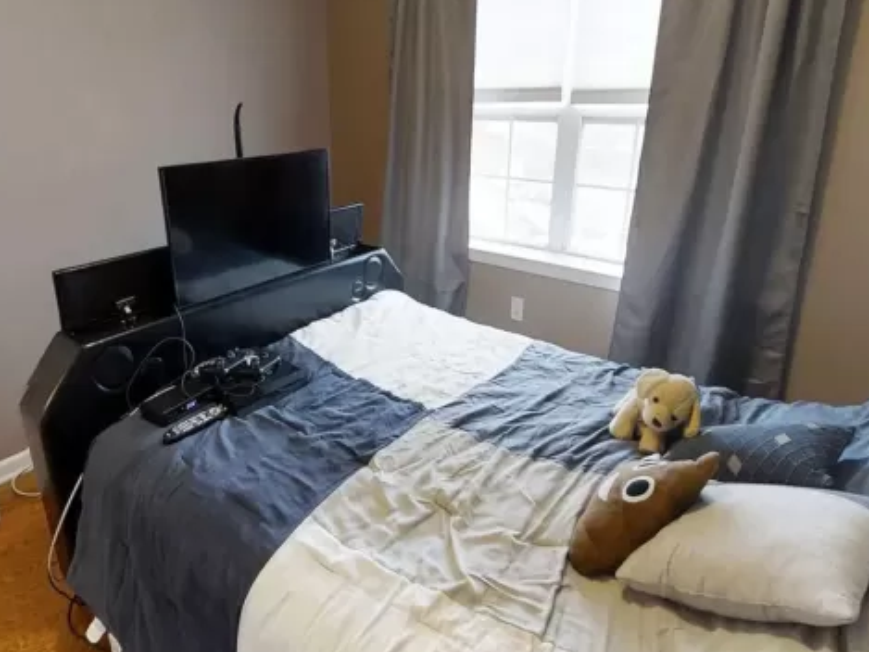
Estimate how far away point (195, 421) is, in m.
1.447
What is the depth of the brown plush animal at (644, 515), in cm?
99.6
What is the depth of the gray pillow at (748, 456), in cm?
116.6
